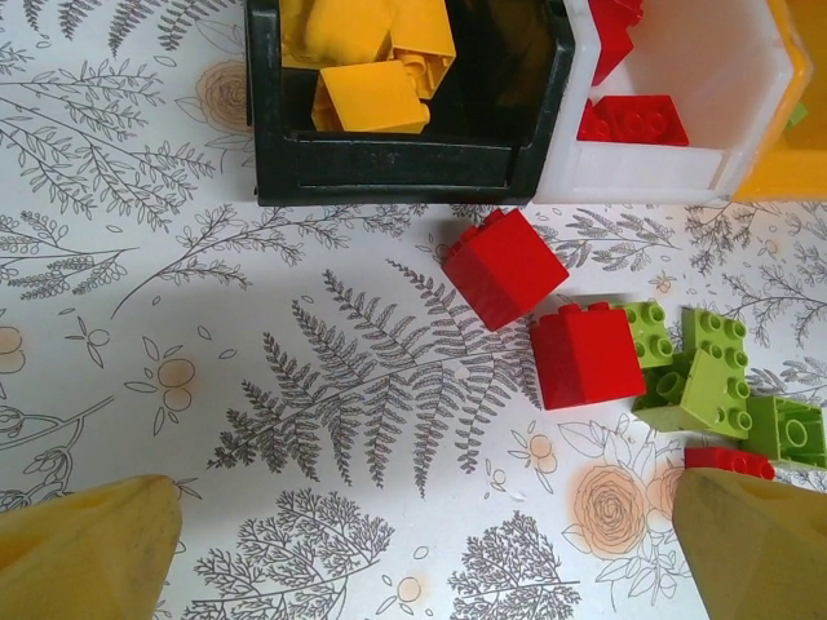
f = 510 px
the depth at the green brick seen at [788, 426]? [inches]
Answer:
9.8 in
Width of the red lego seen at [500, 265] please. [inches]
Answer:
1.7 in
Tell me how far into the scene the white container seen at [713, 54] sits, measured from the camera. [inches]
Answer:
10.1 in
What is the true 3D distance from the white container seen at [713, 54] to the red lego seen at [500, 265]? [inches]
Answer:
6.7 in
